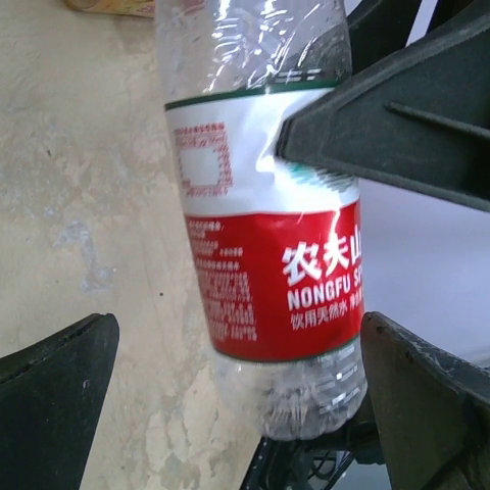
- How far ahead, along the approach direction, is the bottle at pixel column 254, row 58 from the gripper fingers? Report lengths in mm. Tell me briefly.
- Still 49 mm.
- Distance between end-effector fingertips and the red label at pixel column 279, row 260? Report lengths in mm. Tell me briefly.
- 25 mm away.
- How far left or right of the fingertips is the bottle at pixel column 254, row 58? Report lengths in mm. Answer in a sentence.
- It's 6 mm right.
